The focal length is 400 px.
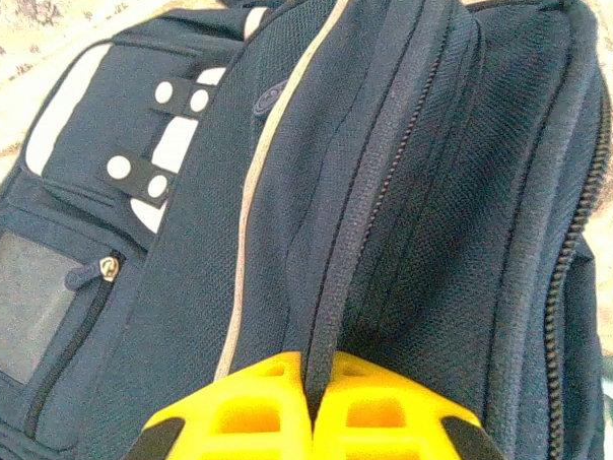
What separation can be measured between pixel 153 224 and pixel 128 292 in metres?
0.046

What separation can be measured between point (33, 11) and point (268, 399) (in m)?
0.446

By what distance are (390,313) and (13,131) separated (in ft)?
1.344

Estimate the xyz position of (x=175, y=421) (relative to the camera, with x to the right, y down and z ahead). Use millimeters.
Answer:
(-21, 30, 62)

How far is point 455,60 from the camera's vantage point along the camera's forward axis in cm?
8.7

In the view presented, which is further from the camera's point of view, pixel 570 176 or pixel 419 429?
pixel 570 176

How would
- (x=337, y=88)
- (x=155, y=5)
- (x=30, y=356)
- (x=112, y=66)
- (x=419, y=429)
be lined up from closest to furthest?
(x=419, y=429) → (x=337, y=88) → (x=30, y=356) → (x=112, y=66) → (x=155, y=5)

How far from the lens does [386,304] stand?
0.094m

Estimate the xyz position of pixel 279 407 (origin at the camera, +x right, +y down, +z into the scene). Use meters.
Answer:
(-0.005, 0.030, 0.068)

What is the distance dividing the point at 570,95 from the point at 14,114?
44.2cm

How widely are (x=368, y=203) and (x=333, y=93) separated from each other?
49mm

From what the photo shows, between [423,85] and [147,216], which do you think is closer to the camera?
[423,85]

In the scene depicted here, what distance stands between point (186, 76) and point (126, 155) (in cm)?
7.3

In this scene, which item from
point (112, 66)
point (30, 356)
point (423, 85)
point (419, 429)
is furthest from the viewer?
point (112, 66)

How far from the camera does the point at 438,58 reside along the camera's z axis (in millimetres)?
84

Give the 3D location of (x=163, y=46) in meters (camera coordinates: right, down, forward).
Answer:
(-0.109, -0.140, 0.299)

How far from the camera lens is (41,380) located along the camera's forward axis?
238mm

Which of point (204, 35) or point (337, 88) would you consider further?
point (204, 35)

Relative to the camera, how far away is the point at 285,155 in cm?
11.7

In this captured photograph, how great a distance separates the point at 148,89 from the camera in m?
0.295

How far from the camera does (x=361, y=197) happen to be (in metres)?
0.076

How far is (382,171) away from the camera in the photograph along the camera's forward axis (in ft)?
0.254

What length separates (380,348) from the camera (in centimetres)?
9.4
